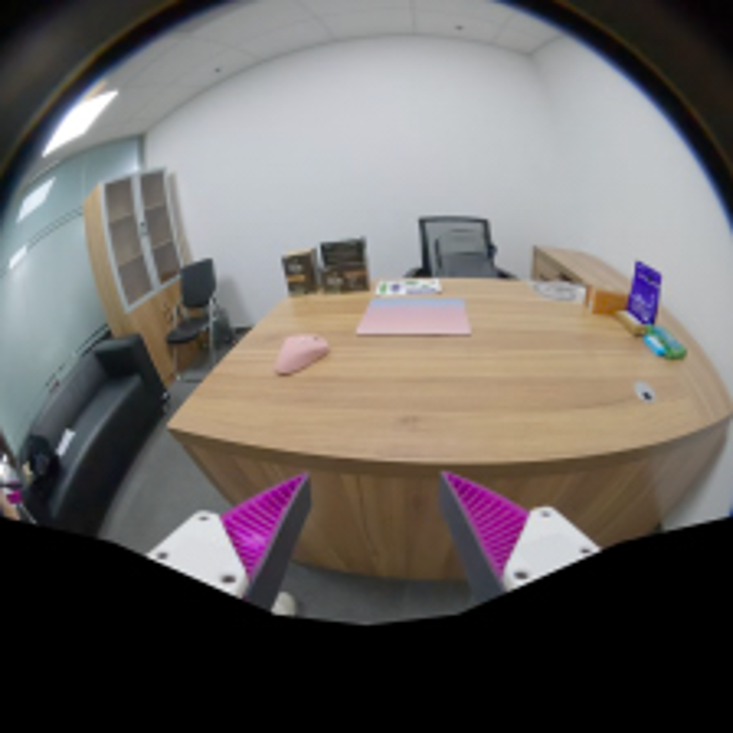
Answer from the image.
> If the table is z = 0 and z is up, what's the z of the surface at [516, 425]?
0.0 centimeters
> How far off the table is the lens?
30.6 centimeters
